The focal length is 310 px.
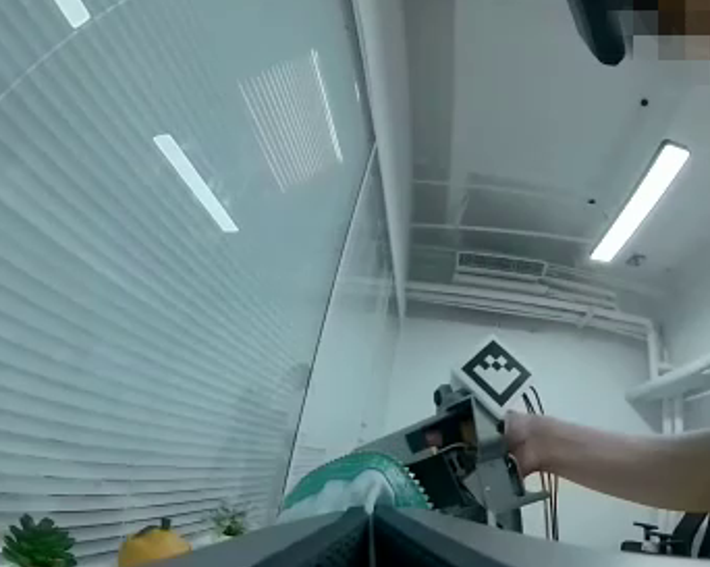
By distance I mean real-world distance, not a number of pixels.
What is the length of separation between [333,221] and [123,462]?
2.987 ft

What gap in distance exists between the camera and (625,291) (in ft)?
9.862

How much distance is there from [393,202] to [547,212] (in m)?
1.781

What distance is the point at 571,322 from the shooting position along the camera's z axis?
3.235 meters

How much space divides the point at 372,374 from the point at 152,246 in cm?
178.2

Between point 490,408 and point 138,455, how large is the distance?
469 mm

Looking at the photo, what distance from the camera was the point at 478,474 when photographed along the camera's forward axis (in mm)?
231

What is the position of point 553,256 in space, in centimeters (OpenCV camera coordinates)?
(222.9, -37.6, 325.1)

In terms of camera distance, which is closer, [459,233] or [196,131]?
[196,131]

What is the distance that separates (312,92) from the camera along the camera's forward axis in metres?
0.846

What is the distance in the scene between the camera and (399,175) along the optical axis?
216.6cm

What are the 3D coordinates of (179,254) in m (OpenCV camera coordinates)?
(-0.268, -0.052, 0.455)

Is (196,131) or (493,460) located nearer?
(493,460)

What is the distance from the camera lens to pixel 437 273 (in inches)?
139.43

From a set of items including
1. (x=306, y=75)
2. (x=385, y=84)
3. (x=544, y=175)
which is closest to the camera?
(x=306, y=75)

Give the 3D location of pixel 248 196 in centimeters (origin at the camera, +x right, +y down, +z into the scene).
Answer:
(-21.1, -17.8, 61.7)

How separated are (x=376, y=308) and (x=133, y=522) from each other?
5.628ft

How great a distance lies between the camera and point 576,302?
9.564 ft

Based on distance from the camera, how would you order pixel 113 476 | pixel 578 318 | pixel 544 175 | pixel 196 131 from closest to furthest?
pixel 113 476 < pixel 196 131 < pixel 544 175 < pixel 578 318

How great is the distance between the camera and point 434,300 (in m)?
3.300

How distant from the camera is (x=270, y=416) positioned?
730mm

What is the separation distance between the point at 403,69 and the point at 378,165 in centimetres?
91.7

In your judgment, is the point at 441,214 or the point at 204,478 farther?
the point at 441,214
